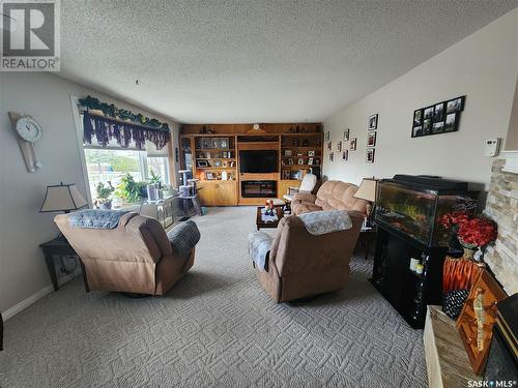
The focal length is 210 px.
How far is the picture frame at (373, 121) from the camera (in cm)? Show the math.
Edges: (373, 114), (372, 130)
Actual span ~ 24.9 cm
Span in pixels = sqrt((373 - 372)**2 + (130 - 114)**2) = 16 px
Distance from the camera = focal length * actual span / span in pixels = 210 * 24.9 / 16 = 326.8 cm
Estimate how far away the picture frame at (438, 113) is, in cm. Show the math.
Edges: (440, 102), (438, 122)
Actual span ~ 18.7 cm
Span in pixels = sqrt((440 - 438)**2 + (122 - 102)**2) = 20 px
Distance from the camera = focal length * actual span / span in pixels = 210 * 18.7 / 20 = 196.3 cm
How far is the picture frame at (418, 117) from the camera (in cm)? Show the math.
Edges: (418, 109), (417, 126)
Actual span ~ 18.3 cm
Span in pixels = sqrt((418 - 417)**2 + (126 - 109)**2) = 17 px
Distance from the camera = focal length * actual span / span in pixels = 210 * 18.3 / 17 = 226.1 cm
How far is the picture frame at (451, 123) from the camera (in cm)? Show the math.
Edges: (453, 112), (450, 132)
Actual span ~ 17.8 cm
Span in pixels = sqrt((453 - 450)**2 + (132 - 112)**2) = 20 px
Distance from the camera = focal length * actual span / span in pixels = 210 * 17.8 / 20 = 186.9 cm
